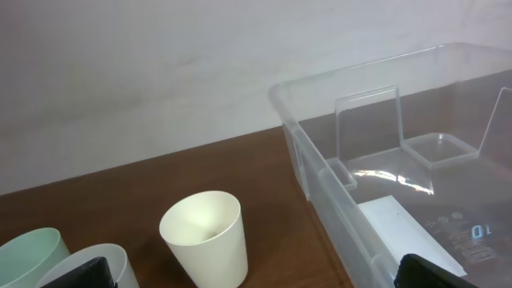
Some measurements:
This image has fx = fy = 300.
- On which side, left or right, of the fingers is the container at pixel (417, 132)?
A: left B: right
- B: right
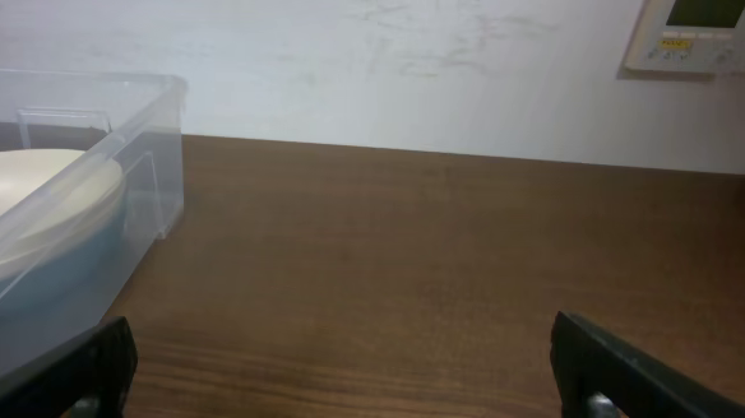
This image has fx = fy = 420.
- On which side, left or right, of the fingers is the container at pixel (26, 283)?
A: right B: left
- B: left
